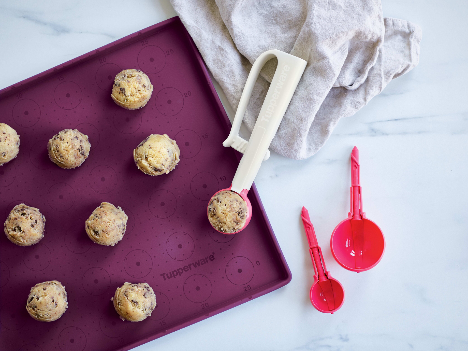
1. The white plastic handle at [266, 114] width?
Roughly 4.8 cm.
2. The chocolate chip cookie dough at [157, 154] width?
Roughly 4.9 cm.
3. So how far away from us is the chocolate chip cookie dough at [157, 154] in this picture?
Roughly 43.5 cm.
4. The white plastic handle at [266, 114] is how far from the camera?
Roughly 43.2 cm.
